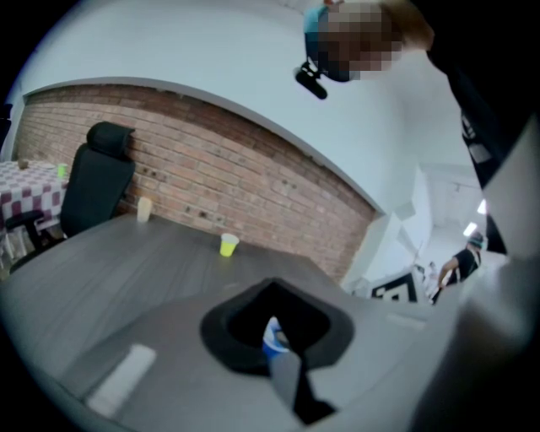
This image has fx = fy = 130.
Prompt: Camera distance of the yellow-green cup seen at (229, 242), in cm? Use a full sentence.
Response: The camera sees the yellow-green cup seen at (229, 242) at a depth of 49.4 centimeters.

